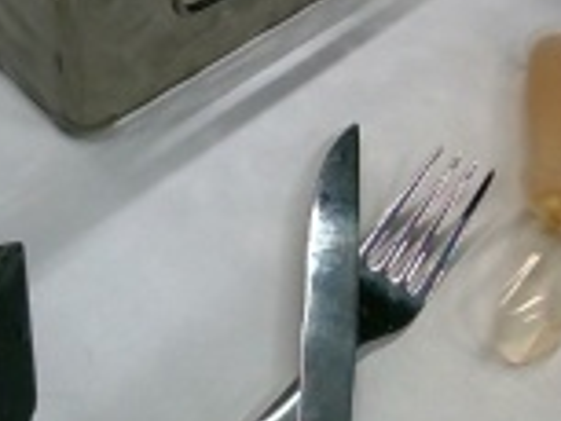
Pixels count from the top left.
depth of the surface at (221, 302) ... 21.3cm.
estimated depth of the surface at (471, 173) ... 25.2cm.
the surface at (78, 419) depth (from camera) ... 18.6cm.
